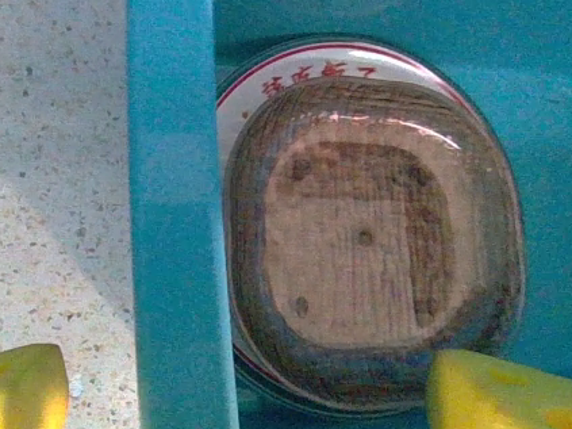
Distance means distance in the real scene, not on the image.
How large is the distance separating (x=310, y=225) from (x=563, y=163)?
0.198 meters

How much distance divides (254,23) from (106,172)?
0.102 metres

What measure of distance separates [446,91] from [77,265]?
19.6 cm

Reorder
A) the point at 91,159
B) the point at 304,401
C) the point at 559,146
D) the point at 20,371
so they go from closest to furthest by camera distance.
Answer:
the point at 20,371
the point at 304,401
the point at 91,159
the point at 559,146

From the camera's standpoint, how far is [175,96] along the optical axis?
3.23 inches

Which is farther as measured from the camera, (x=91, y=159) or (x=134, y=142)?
(x=91, y=159)

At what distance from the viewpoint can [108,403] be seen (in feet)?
0.790

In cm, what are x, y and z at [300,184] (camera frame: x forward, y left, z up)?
(23.5, -0.6, 1.3)

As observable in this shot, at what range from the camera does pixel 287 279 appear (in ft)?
0.738

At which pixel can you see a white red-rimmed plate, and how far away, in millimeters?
(244, 89), 228 millimeters

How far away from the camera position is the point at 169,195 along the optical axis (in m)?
0.080

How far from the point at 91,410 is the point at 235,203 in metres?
0.118

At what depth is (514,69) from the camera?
0.334 m

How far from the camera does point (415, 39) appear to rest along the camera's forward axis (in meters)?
0.289

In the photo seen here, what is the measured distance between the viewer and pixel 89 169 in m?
0.248

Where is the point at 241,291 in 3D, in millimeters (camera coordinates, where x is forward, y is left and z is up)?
(217, 19, -31)

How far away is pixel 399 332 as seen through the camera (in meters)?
0.238

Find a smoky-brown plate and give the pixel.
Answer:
(367, 232)

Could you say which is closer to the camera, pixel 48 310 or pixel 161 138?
pixel 161 138
